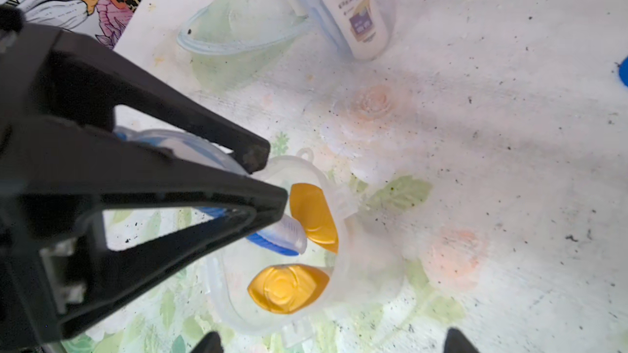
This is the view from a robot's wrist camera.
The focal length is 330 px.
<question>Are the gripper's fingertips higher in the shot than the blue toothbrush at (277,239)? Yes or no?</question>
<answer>No.</answer>
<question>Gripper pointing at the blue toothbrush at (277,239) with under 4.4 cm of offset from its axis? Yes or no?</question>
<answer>Yes.</answer>
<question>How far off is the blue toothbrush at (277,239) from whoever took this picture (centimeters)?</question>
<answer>15.2 cm or so.</answer>
